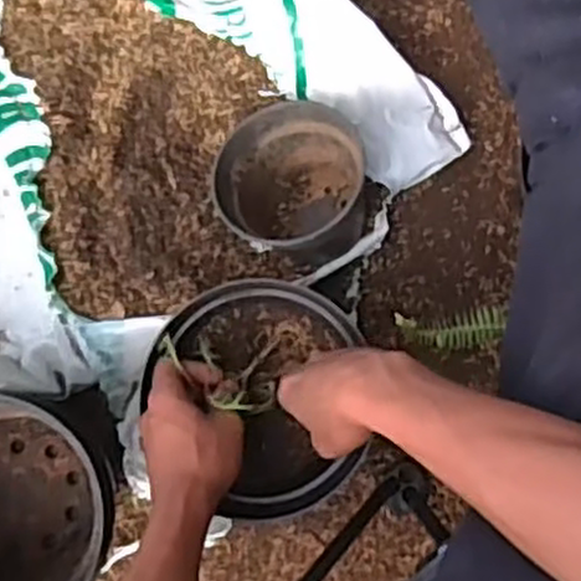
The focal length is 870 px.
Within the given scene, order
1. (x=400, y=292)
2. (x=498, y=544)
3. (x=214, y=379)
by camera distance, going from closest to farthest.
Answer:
(x=498, y=544) → (x=214, y=379) → (x=400, y=292)

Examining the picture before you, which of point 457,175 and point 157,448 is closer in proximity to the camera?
point 157,448

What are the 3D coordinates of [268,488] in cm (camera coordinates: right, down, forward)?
(-1.6, 15.6, 71.4)

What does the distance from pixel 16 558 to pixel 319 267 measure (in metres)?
0.333

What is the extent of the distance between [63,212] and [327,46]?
256 millimetres

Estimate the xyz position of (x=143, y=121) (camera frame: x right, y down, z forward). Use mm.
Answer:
(-127, -149, 758)

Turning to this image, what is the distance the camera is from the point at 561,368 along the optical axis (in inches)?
19.26

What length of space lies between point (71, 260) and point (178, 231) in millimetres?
90

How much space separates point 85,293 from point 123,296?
0.030 m

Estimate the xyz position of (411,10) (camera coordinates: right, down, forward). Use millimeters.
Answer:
(115, -265, 797)

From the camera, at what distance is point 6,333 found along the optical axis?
2.452ft

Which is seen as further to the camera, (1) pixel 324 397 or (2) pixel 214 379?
(2) pixel 214 379

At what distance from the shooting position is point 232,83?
2.480 feet

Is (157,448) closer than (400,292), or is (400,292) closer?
(157,448)

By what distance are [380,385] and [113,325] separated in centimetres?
27.7

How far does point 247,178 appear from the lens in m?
0.734

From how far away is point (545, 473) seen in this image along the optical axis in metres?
0.427

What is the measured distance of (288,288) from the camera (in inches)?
27.06

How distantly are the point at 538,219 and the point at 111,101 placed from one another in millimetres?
386

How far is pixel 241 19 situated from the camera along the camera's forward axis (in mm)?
704

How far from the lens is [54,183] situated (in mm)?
725

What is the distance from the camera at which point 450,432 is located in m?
0.478

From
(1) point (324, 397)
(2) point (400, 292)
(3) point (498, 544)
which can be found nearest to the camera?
(3) point (498, 544)
